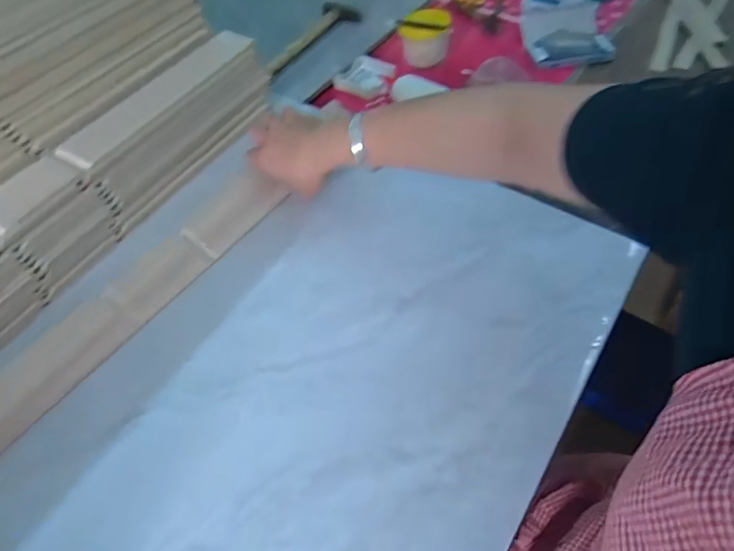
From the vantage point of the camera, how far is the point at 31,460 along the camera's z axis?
0.461 meters

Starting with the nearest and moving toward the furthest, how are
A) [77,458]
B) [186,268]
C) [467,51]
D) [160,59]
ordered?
1. [77,458]
2. [186,268]
3. [160,59]
4. [467,51]

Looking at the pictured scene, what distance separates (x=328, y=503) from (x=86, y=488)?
0.680ft

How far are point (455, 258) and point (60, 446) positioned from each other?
419 millimetres

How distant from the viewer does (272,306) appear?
0.524 metres

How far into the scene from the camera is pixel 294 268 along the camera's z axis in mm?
549

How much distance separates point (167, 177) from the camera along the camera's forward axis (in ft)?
2.011

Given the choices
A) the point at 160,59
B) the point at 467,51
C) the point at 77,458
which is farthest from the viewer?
the point at 467,51

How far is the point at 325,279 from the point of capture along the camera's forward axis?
54.1 cm

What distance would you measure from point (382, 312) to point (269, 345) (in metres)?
0.118

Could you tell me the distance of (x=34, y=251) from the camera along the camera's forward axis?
0.513 meters

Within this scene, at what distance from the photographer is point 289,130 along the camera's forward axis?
54.9 cm

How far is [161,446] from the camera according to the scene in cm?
45.3

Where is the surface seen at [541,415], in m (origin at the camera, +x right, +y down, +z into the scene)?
(0.155, 0.124, 0.431)

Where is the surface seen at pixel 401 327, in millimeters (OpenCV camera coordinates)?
(36, 53, 500)

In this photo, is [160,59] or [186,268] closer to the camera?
[186,268]

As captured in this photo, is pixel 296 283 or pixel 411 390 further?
pixel 296 283

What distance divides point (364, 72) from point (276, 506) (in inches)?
25.74

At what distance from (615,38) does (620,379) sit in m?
0.681

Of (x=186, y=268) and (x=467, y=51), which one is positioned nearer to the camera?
(x=186, y=268)

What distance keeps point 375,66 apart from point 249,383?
55.5 centimetres

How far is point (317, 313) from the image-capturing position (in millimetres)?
520

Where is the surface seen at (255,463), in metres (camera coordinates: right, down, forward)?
(-0.095, 0.160, 0.434)
